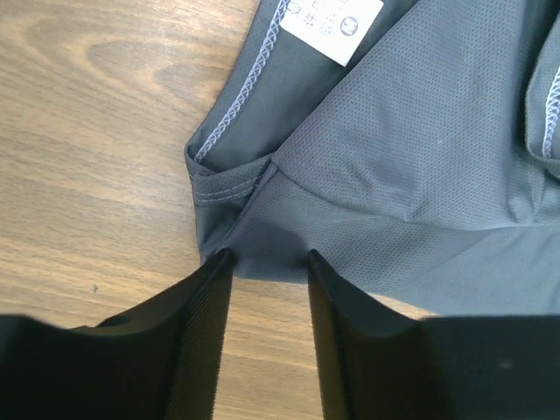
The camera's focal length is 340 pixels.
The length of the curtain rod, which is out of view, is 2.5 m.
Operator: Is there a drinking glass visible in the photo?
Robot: No, there is no drinking glass visible.
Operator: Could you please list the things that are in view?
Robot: Grey fabric item, white label, wooden surface, two dark gripper fingers
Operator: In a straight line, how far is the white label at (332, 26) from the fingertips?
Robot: 3.8 in.
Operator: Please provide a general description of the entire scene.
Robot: A dark grey fabric item, which appears to be a garment, lies loosely folded on a light wooden surface. Pale stitching runs along its seams, and a white label is visible near the top. Two dark gripper fingers extend into view from the bottom of the image.
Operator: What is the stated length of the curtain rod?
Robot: The stated length of the curtain rod is 2.5 m.
